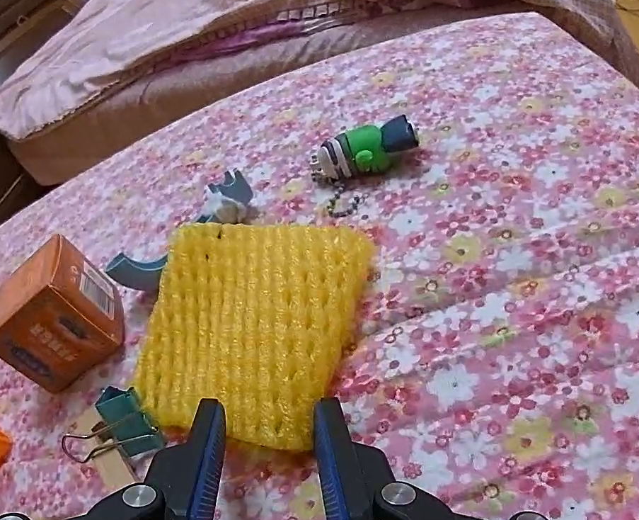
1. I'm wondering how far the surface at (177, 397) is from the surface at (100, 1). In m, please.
2.186
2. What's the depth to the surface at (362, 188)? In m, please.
0.182
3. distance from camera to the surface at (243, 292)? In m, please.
0.138
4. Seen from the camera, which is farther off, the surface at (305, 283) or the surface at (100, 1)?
surface at (100, 1)
